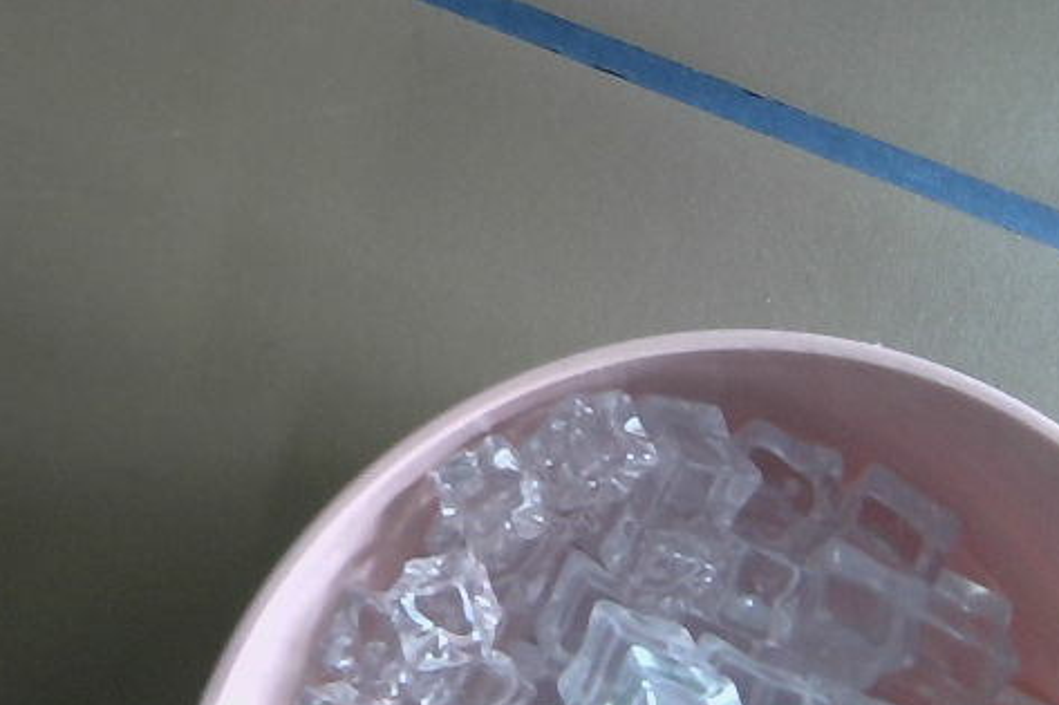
the ice at (892, 518) overall length: 25 millimeters
the large pink bowl at (1042, 504) depth value: 204 millimeters
the ice at (892, 518) camera range: 231 millimeters
width of the ice at (892, 518) in scene: 18 millimeters
